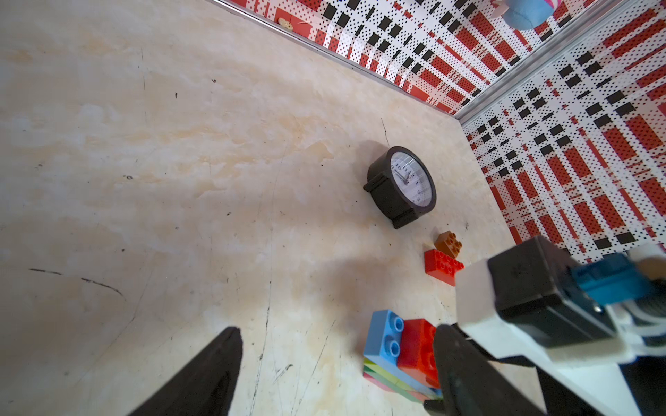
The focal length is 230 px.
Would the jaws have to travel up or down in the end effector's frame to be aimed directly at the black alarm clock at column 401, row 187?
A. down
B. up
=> A
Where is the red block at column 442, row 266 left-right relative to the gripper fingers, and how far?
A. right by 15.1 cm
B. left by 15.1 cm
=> A
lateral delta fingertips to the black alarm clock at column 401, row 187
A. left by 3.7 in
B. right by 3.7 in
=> B
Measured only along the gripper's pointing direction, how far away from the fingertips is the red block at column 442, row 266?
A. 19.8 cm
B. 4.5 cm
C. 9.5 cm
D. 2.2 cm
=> A
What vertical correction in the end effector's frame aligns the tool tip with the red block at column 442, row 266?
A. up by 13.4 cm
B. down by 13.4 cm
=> B
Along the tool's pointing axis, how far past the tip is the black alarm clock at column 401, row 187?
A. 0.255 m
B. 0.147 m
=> A
